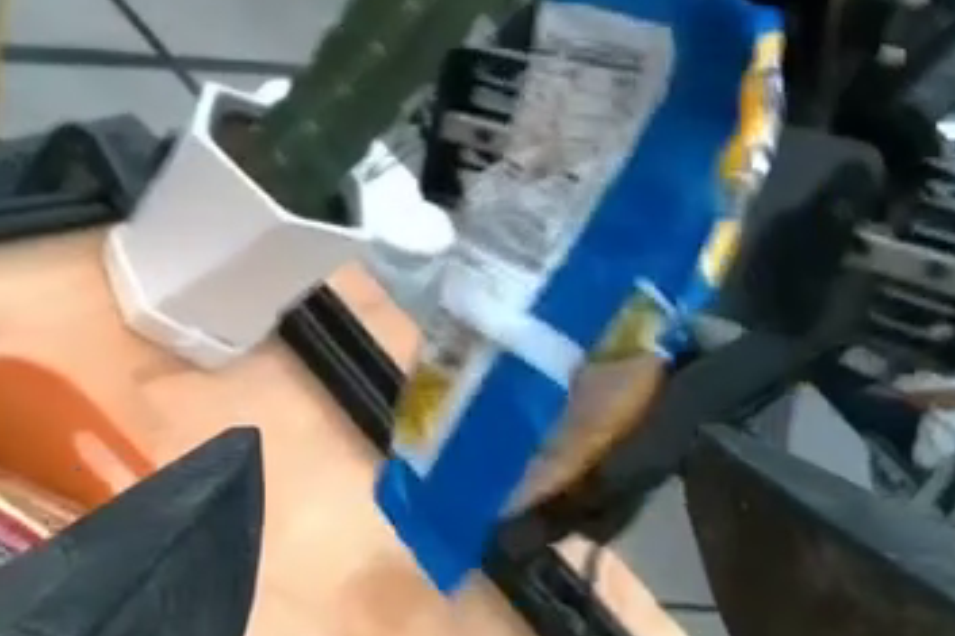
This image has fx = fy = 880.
### To tow the orange bin near (1,412) closer to the centre of the photo, which side of it should the rope be tied to, left or right?
right

### To slide the orange bin near (1,412) to the nearest side edge of the photo, which way should it move, left or right?
left

